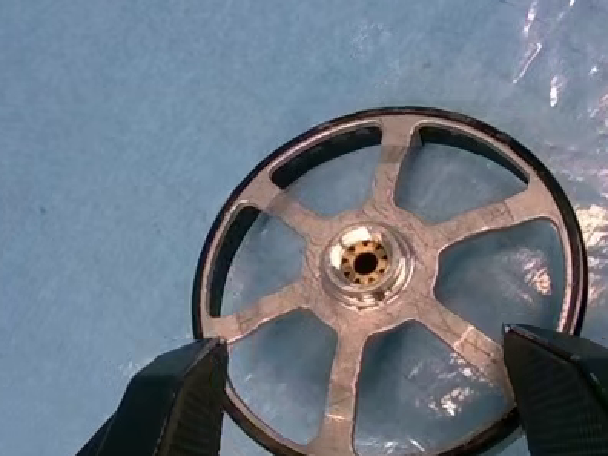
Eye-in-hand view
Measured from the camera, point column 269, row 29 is 6.8 in away.
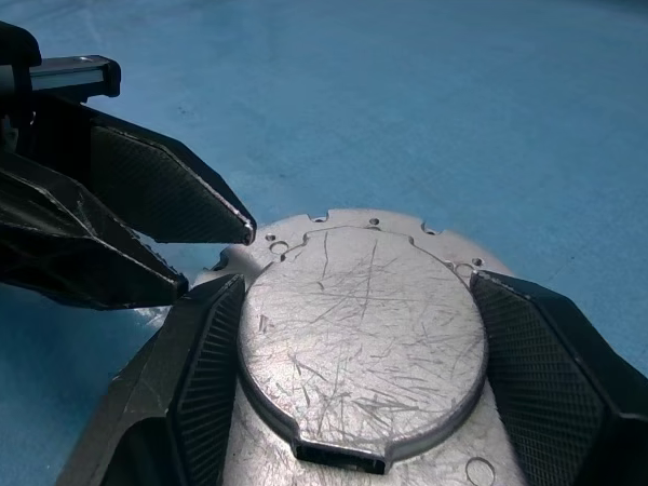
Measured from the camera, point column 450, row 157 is 8.7 in away.
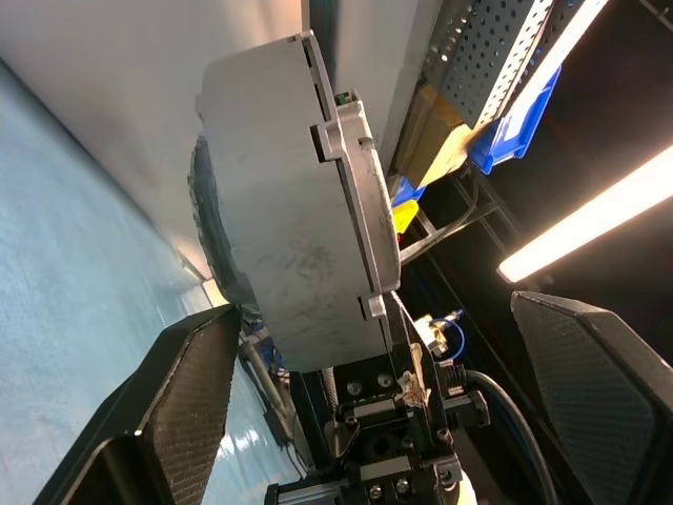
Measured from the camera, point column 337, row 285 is 3.7 in away.
